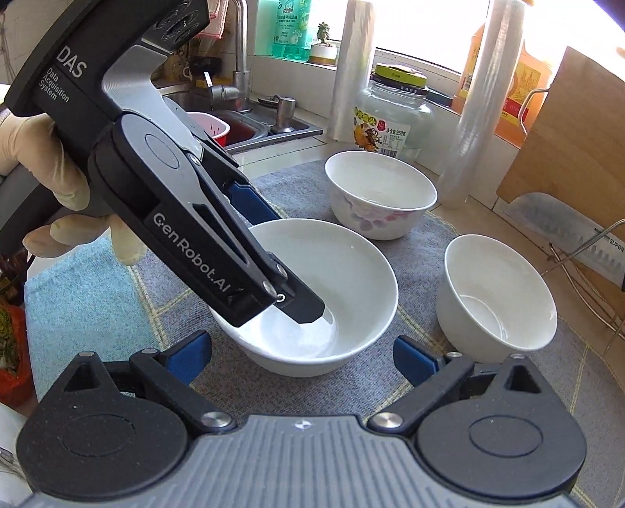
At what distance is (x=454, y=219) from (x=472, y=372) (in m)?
0.302

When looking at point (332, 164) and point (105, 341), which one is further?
point (332, 164)

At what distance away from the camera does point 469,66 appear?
298mm

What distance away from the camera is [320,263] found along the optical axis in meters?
0.202

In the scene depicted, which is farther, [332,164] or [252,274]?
[332,164]

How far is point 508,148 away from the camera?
302 mm

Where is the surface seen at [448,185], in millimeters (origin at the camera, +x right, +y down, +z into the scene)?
(190, -105, 334)

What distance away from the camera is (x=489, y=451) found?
3.7cm

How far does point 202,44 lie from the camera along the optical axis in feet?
2.277

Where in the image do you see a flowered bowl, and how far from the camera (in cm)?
(381, 192), 30.3 cm

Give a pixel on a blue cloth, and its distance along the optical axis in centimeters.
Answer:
(82, 297), 19.0 centimeters

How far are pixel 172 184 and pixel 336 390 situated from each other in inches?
5.89

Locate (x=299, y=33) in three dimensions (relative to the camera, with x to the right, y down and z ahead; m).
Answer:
(-0.006, -0.535, 0.510)

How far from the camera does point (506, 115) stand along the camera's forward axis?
28.5cm

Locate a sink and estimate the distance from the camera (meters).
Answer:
[242,129], 0.477 meters

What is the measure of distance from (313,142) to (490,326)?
14.53 inches

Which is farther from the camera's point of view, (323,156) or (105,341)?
(323,156)

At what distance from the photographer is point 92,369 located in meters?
0.069

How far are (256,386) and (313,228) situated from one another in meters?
0.110

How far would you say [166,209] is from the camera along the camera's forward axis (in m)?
0.079
